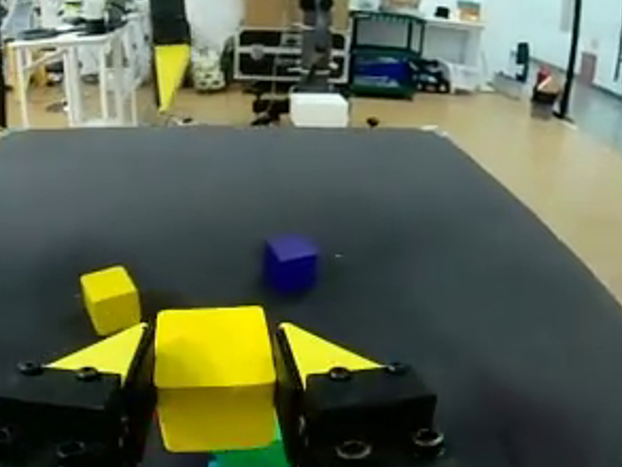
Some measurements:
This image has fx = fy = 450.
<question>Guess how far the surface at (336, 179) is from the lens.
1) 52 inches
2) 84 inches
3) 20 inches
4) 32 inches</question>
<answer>3</answer>
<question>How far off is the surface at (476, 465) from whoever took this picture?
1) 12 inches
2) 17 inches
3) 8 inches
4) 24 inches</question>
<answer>3</answer>
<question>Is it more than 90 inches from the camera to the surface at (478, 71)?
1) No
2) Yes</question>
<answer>2</answer>
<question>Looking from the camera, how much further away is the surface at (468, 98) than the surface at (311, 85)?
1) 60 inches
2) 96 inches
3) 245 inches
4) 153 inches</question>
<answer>1</answer>
